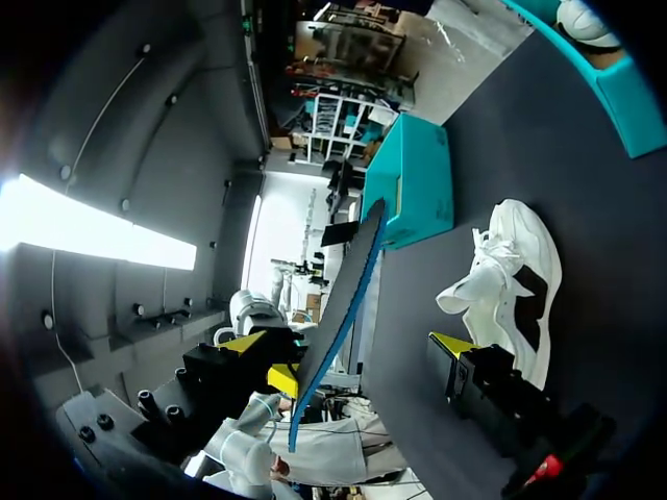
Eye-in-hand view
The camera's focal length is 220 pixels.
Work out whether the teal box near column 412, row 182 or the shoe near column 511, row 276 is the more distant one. the teal box
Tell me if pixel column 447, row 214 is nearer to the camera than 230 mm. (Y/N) N.
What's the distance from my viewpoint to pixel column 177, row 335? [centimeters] I'd estimate 239.0 cm.
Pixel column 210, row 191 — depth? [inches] I'd estimate 142.2 in.
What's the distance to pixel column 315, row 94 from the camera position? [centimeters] Maybe 254.1 cm.
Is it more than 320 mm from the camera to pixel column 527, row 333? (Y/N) N.
